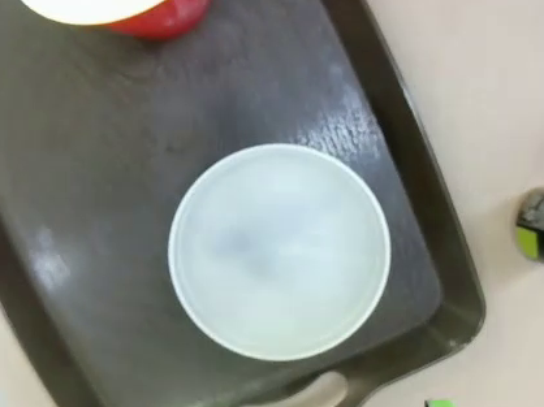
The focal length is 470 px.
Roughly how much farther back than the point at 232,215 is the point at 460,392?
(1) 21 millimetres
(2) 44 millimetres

(2) 44 millimetres

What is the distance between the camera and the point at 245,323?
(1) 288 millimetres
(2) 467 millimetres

(1) 288 millimetres

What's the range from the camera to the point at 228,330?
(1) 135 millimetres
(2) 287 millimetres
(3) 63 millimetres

(2) 287 millimetres

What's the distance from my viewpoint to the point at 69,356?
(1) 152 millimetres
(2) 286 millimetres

(2) 286 millimetres

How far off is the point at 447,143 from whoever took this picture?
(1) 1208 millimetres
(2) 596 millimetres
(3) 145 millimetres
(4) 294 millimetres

(4) 294 millimetres

